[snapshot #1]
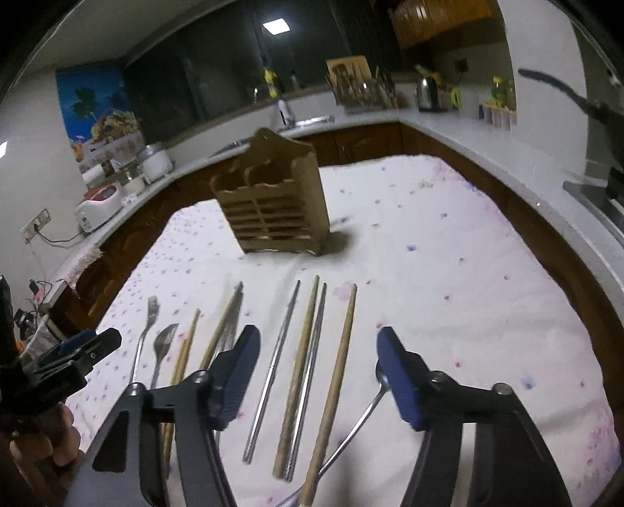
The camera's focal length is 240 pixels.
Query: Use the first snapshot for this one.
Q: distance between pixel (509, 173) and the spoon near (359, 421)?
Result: 47.3 cm
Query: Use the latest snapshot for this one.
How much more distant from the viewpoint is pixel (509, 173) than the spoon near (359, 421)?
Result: 15.2 cm
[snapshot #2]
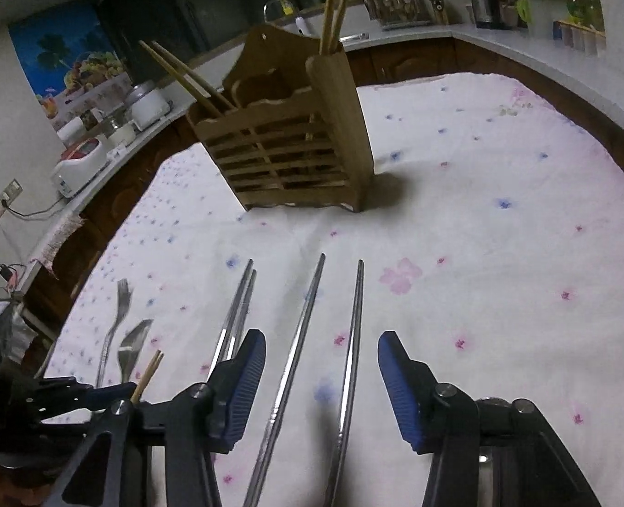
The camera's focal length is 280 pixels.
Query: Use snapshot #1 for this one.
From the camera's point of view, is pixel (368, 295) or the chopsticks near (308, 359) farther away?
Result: Pixel (368, 295)
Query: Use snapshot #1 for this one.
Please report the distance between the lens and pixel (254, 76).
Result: 143.7 cm
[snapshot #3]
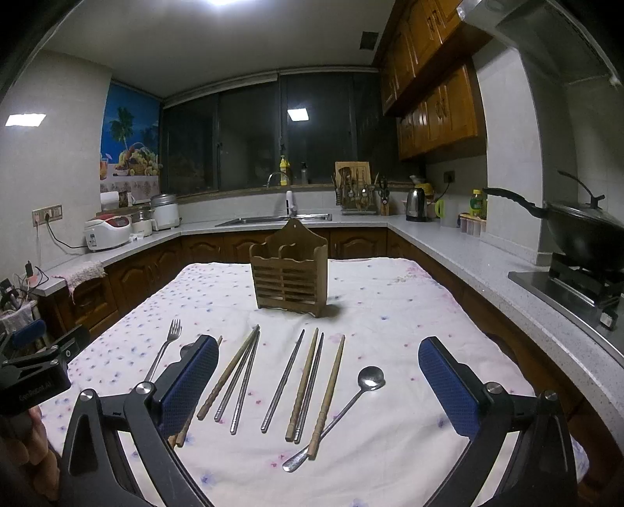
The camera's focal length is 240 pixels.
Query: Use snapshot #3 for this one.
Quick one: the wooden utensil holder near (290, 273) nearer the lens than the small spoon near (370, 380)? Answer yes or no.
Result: No
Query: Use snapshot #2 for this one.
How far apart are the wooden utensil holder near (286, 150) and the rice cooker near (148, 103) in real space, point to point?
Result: 175.0 cm
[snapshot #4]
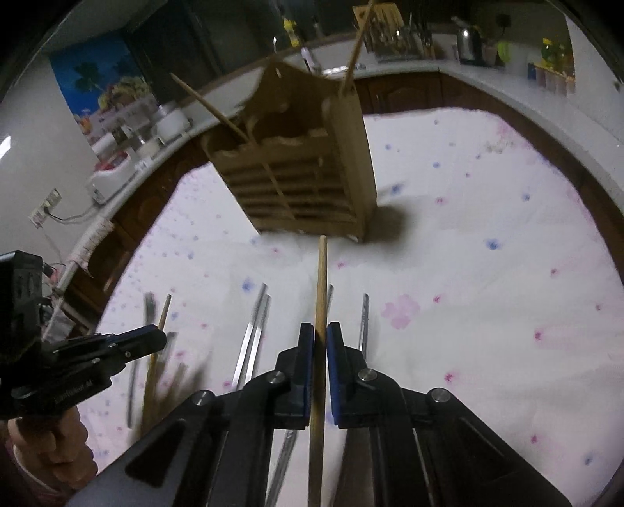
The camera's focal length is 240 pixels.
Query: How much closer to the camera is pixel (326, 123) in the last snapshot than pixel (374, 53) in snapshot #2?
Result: 78.8 cm
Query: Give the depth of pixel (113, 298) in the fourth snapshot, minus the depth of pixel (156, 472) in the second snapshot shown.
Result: 20.9 cm
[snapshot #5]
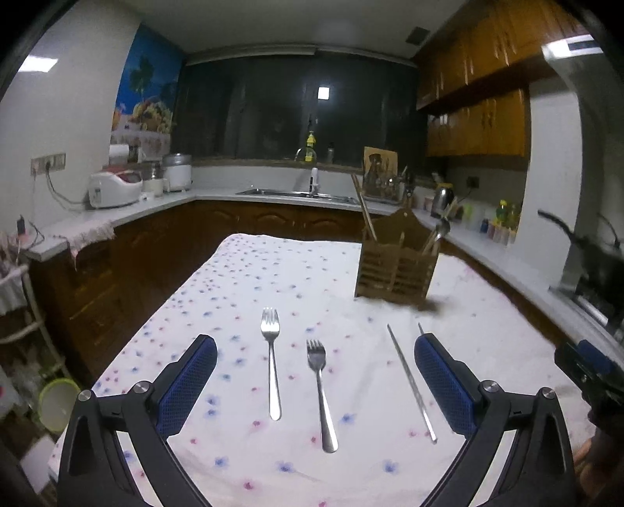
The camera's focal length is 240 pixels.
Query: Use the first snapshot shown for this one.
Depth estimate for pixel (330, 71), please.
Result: 121.8 cm
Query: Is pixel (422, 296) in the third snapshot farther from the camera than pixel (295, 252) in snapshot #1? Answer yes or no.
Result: Yes
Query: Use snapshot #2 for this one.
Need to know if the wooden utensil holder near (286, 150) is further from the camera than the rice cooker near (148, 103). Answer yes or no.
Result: No
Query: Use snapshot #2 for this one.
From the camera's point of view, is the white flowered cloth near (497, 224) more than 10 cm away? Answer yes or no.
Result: Yes
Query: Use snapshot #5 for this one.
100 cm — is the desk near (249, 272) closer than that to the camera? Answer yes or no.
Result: Yes
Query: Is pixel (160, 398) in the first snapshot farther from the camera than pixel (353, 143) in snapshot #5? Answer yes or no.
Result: No
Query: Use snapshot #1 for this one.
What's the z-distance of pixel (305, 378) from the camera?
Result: 20.8 cm
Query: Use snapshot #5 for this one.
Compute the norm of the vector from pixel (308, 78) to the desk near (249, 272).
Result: 208.3 cm
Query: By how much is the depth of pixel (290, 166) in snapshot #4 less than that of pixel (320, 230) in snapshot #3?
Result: 129.7 cm
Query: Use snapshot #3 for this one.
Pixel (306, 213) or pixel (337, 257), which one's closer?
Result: Pixel (337, 257)
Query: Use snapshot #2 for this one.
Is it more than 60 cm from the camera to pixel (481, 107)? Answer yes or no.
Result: No
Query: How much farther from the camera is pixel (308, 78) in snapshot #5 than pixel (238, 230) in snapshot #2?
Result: 138.9 cm
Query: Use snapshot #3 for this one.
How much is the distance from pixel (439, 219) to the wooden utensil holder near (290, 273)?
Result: 156.4 cm
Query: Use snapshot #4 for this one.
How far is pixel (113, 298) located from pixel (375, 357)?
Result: 48.0 cm
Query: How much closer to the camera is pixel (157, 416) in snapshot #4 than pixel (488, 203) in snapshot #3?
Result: 63.8 cm
